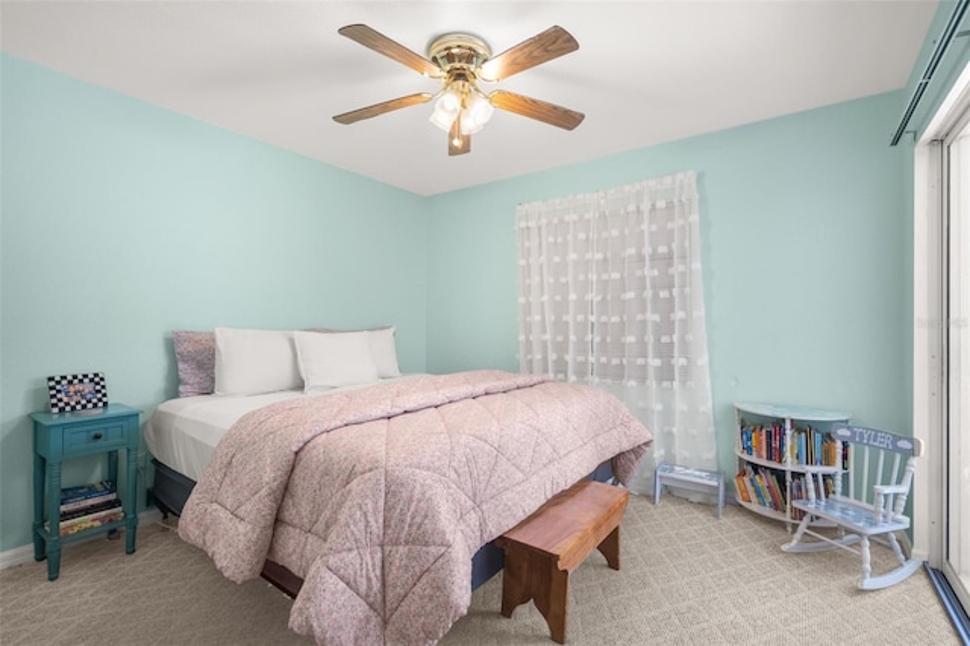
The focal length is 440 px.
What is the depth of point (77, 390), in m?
2.287
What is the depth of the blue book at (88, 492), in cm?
228.7
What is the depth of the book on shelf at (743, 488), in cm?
276.0
